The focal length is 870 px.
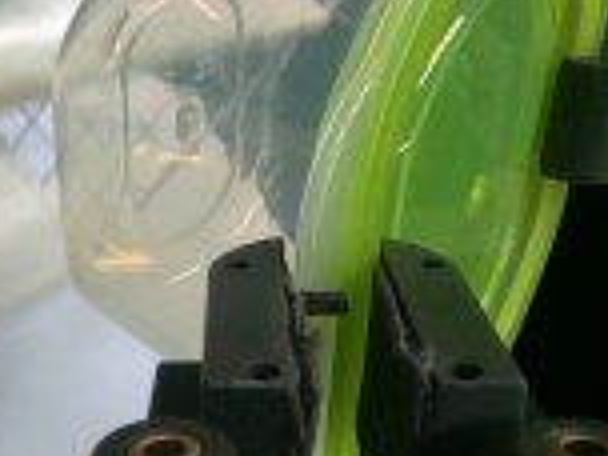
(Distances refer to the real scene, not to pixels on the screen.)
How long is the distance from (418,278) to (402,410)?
1.8 cm

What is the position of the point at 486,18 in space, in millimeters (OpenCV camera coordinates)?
(32, -37, 157)

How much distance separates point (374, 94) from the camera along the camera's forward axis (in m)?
0.10

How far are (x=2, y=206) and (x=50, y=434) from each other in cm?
12.0

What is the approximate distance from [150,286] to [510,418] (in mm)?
97

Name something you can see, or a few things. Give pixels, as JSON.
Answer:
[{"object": "clear tub", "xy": [238, 110]}]

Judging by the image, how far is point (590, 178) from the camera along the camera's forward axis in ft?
0.59

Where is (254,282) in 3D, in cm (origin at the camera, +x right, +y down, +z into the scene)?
(-0.6, 0.6, 9.7)

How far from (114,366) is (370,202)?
0.35 meters

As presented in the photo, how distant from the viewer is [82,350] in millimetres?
428

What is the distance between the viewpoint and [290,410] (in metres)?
0.07

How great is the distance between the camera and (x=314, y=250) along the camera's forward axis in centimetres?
10.6

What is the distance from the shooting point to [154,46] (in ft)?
0.51

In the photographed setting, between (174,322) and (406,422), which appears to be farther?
(174,322)

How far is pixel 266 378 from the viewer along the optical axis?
7.8cm

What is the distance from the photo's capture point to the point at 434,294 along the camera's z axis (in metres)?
0.09
